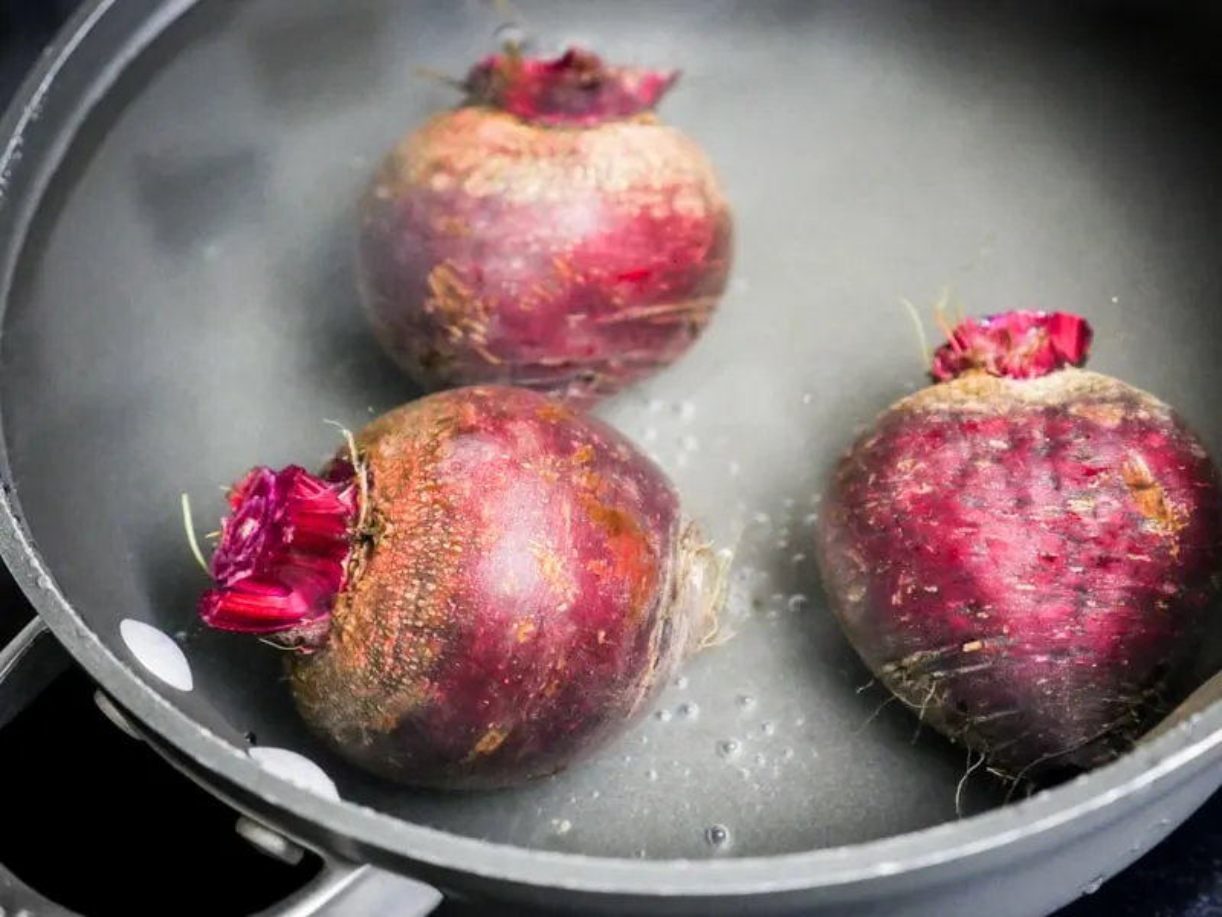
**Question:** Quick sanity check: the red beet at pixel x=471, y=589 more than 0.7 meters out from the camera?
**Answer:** no

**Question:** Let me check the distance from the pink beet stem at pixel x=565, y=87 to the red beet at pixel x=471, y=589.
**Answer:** 0.124 meters

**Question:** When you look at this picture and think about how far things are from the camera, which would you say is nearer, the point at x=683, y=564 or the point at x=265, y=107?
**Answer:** the point at x=683, y=564

